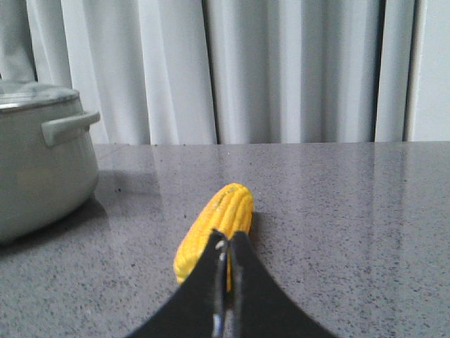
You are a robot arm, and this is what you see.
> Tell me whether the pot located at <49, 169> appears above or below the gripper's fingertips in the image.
above
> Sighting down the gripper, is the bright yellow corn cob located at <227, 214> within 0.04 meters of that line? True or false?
false
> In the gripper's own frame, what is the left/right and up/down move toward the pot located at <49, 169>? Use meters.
left 0.187, down 0.066
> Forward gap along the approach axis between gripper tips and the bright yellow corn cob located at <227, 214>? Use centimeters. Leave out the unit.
16.1
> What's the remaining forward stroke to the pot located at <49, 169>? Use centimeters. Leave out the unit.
24.7
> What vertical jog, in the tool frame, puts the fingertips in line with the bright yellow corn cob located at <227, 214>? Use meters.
down 0.075
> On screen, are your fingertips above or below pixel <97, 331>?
above
